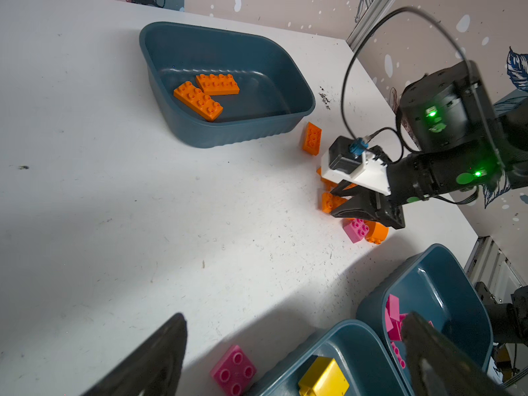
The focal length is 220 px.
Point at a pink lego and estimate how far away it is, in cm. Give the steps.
Pixel: (232, 372)
Opposite edges: (220, 360), (248, 384)
Size in pixels = sqrt((248 - 220)^2 + (384 - 360)^2) = 37 px
Actual size: about 3.6 cm
Distance from the camera = focal length * actual size / size in pixels = 220 * 3.6 / 37 = 21.4 cm
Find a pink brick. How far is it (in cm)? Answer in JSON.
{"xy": [394, 316], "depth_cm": 32.4}
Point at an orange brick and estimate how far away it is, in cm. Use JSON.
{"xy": [190, 94], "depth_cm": 32.8}
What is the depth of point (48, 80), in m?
0.26
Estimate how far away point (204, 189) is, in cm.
29.7
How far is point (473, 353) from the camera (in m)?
0.35
